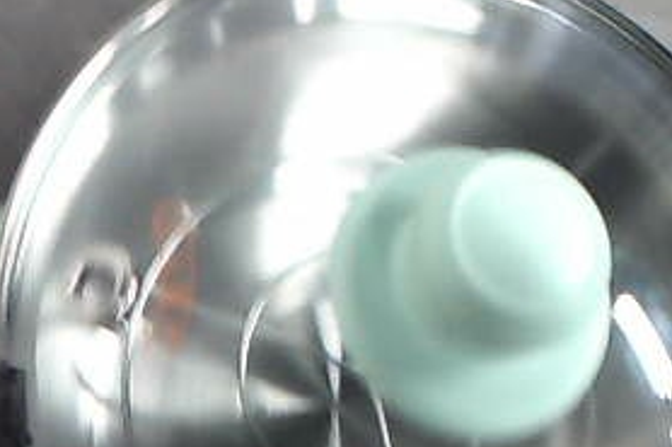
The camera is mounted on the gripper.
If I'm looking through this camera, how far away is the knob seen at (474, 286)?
~16 cm

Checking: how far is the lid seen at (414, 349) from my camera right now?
~18 cm

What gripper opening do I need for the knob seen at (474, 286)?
~4 cm

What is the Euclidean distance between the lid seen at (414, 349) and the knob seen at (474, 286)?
~2 cm

